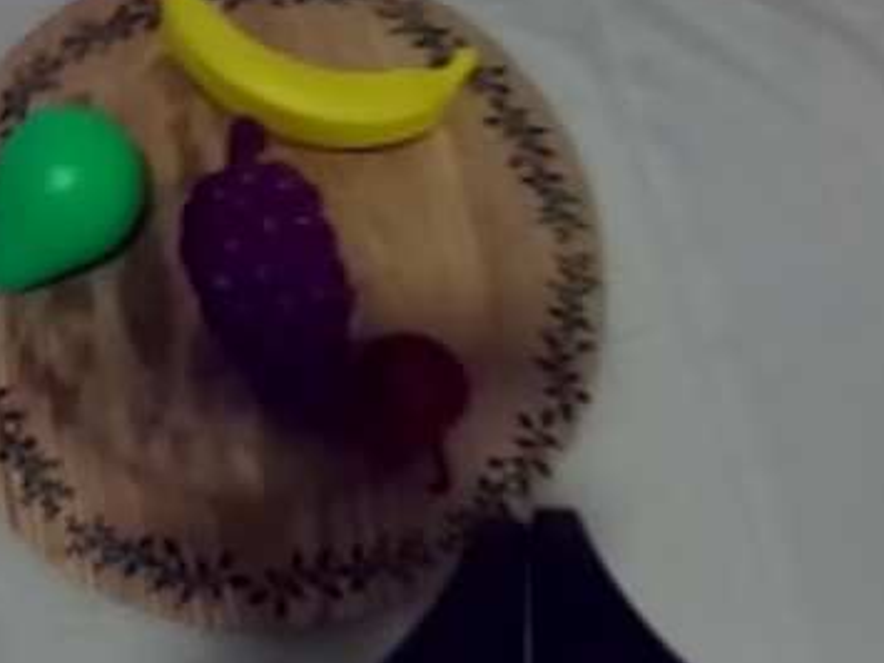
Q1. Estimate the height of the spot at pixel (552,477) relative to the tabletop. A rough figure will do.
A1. 0 millimetres.

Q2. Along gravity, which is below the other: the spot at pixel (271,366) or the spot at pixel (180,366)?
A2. The spot at pixel (180,366).

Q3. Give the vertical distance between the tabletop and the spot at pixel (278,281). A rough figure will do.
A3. 45 millimetres.

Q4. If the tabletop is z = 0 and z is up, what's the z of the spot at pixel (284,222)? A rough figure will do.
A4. 49 millimetres.

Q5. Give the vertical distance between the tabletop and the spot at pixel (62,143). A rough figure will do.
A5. 56 millimetres.

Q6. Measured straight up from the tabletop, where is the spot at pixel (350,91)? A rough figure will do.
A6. 29 millimetres.

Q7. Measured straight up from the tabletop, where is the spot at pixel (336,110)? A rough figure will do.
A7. 29 millimetres.

